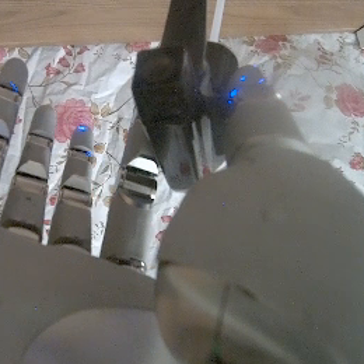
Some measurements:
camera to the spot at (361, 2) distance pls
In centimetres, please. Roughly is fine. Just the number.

74

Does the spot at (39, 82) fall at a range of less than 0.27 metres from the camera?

no

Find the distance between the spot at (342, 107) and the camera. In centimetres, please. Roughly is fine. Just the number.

74

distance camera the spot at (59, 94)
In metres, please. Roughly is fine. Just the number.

0.53

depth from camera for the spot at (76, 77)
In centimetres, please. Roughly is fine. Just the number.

55

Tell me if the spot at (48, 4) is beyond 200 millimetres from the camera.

yes

